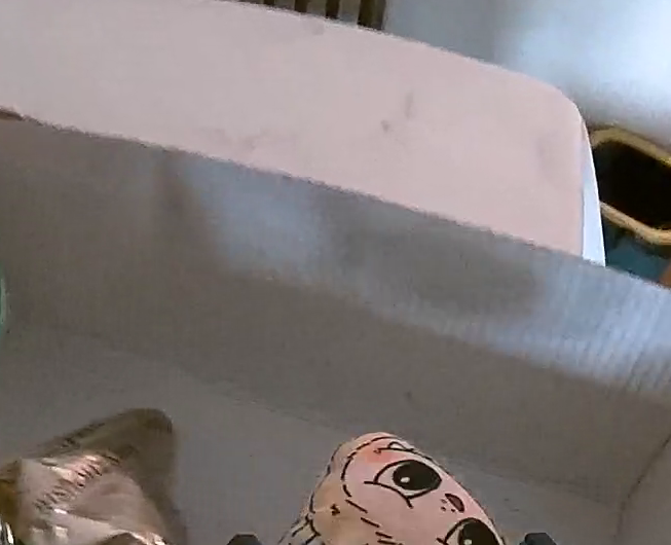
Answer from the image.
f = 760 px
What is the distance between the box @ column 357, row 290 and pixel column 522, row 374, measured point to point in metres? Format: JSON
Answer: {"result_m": 0.06}
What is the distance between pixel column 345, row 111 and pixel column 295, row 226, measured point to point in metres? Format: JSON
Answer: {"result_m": 0.21}
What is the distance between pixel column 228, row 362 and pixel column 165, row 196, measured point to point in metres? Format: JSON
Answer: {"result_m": 0.07}
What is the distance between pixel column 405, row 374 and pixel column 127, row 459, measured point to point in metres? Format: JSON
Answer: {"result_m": 0.10}
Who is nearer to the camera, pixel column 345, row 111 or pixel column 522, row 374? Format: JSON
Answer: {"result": "pixel column 522, row 374"}
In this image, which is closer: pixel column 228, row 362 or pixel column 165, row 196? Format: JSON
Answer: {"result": "pixel column 165, row 196"}
